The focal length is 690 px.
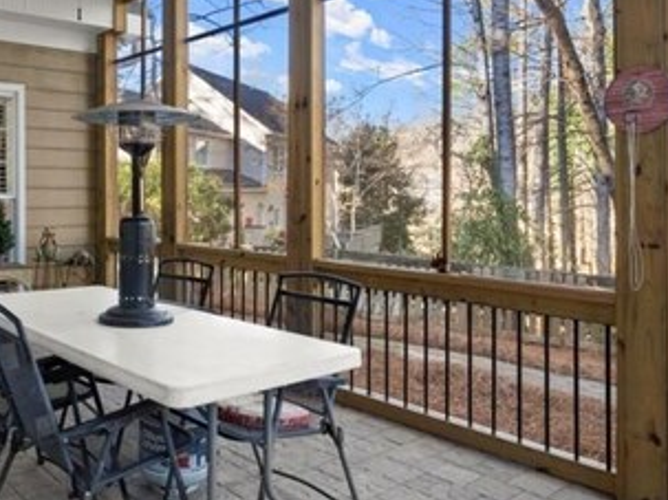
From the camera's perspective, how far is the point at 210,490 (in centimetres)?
230

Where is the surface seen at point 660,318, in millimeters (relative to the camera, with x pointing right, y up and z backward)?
(1288, -251, -3069)

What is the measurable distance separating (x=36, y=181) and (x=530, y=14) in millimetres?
4539

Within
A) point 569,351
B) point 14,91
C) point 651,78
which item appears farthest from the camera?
point 14,91

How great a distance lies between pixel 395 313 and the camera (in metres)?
4.39

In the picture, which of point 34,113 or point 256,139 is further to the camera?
point 34,113

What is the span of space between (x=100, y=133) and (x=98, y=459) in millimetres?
5024

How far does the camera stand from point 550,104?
4442 mm

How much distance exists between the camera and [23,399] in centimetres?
221

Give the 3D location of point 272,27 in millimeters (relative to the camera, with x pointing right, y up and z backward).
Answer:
(-439, 1590, -4738)

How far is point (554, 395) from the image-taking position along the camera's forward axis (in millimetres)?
4508

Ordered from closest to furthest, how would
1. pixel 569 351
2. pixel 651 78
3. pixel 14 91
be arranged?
pixel 651 78 → pixel 569 351 → pixel 14 91

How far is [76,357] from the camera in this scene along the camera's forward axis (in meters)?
2.35

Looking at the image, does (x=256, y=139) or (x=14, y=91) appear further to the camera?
(x=14, y=91)

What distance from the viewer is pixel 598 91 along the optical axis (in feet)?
14.0

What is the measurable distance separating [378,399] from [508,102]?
2.03 m

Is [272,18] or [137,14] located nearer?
[272,18]

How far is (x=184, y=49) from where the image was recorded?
5477 mm

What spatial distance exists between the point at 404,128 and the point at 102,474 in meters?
3.08

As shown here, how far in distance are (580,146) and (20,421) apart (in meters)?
3.46

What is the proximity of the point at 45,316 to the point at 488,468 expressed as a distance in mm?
2199

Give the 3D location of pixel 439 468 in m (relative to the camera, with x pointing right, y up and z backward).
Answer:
(0.47, -1.01, -3.54)

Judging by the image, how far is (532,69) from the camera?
14.7 ft
